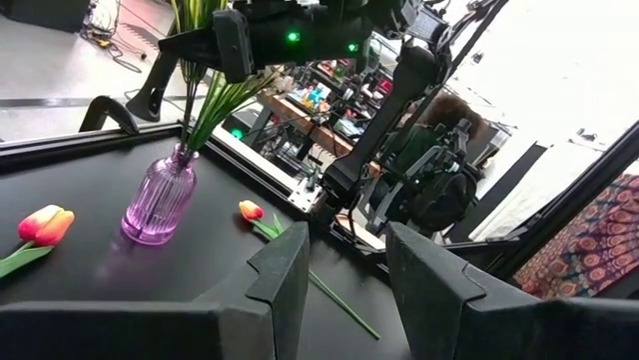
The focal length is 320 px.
**Question:** Suppose the pink ribbed vase at pixel (156, 209) stays put and the orange tulip at pixel (43, 228) is blown toward it. Would the orange tulip at pixel (43, 228) drift to the right in the photo?
**Answer:** yes

**Question:** If the orange tulip at pixel (43, 228) were pushed directly toward the centre of the photo, which way would it move in the image, left or right?
**Answer:** right

**Question:** Which of the pink ribbed vase at pixel (156, 209) or the orange tulip at pixel (43, 228) would leave less free room in a box after being packed?
**Answer:** the pink ribbed vase

